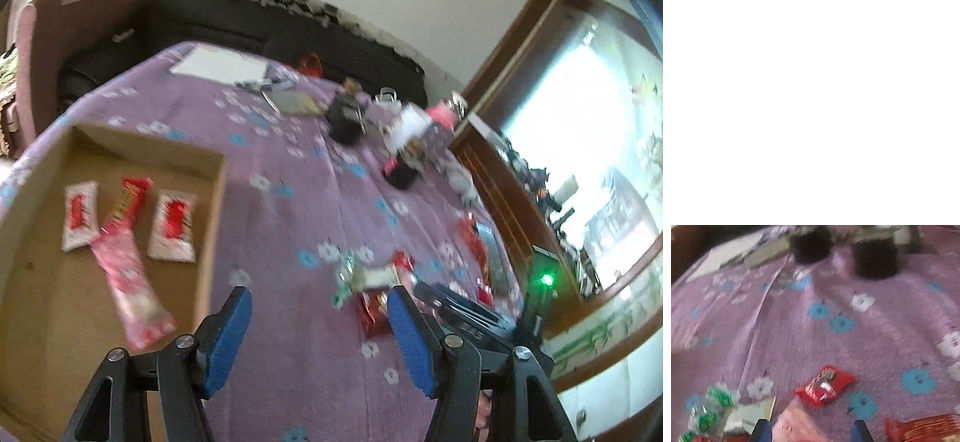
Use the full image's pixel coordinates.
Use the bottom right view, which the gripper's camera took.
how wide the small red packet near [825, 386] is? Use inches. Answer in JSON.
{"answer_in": 0.9}

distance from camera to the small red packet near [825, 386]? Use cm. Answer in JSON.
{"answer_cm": 16.4}

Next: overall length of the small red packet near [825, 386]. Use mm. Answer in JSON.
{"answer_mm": 39}

